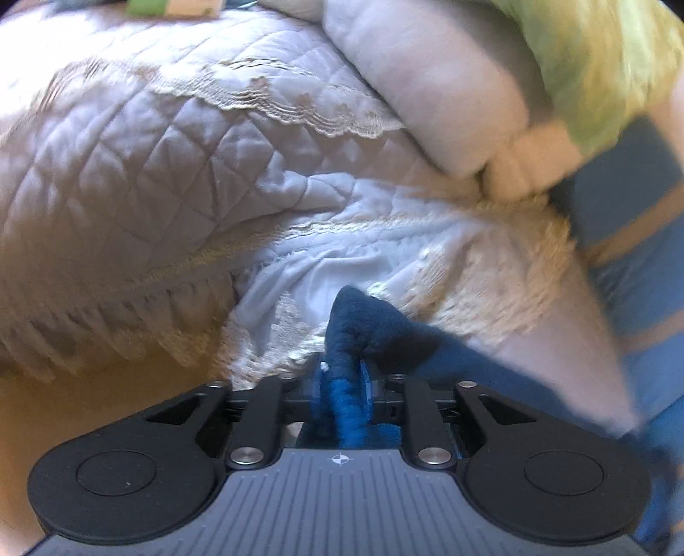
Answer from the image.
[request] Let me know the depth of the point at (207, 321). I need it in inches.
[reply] Depth: 12.3 in.
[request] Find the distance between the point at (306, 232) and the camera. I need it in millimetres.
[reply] 271 mm, roughly.
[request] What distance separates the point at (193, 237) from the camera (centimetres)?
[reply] Somewhere near 25.0 cm.
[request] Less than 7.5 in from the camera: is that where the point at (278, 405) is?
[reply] yes
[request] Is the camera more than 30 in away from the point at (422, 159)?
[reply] no
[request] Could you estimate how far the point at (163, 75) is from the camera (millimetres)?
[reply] Somewhere near 181 mm.
